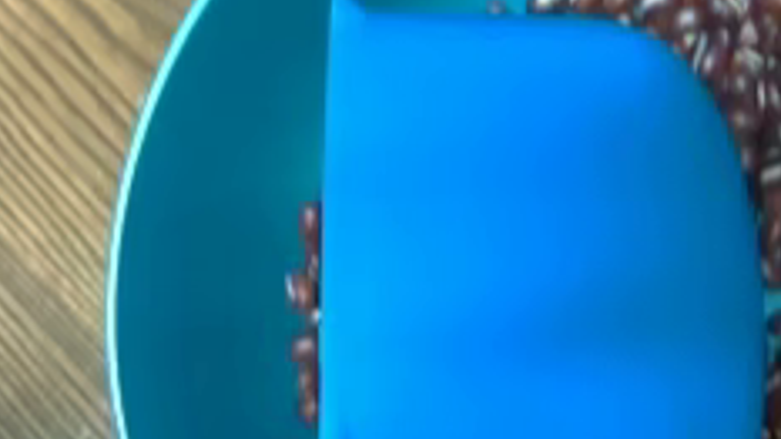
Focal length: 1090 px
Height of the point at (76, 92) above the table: 0.0 cm
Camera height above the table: 25.5 cm
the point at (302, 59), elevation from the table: 8.2 cm
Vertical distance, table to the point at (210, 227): 8.8 cm
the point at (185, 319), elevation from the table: 9.0 cm
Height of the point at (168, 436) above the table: 9.5 cm
